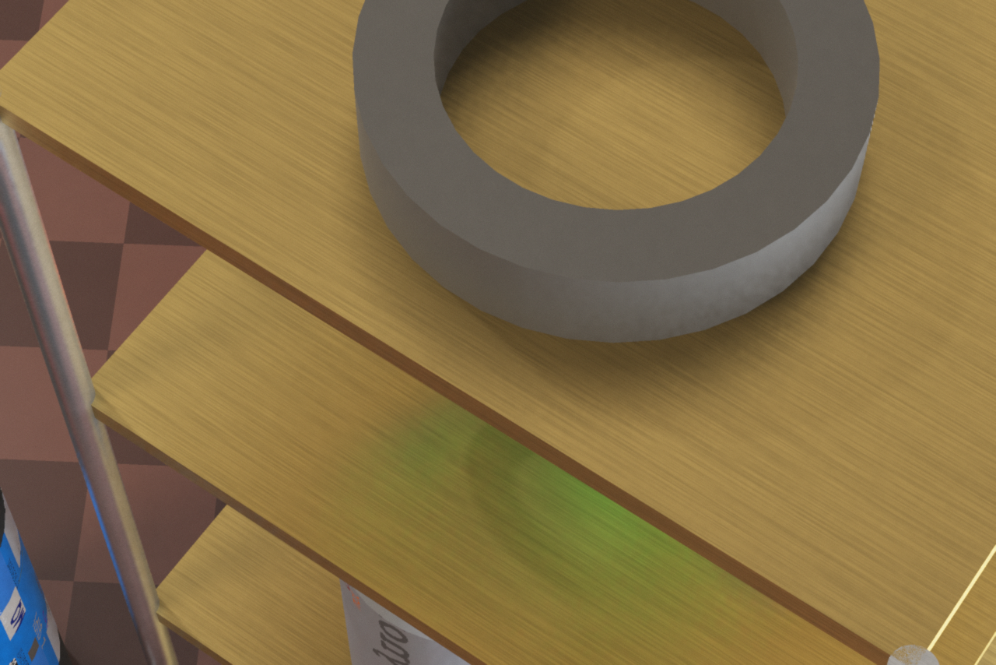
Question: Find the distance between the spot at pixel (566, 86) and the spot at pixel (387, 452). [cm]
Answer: Estimated: 14.7 cm.

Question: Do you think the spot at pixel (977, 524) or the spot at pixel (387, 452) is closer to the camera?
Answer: The spot at pixel (977, 524) sits closer.

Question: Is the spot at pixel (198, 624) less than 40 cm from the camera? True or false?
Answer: false

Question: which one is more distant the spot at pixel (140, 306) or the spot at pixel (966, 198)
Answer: The spot at pixel (140, 306) is further.

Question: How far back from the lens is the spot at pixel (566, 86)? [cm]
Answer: Approximately 53.1 cm.

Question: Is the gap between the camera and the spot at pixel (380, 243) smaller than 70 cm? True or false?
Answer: true

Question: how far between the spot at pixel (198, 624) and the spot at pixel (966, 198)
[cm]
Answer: ~34.0 cm

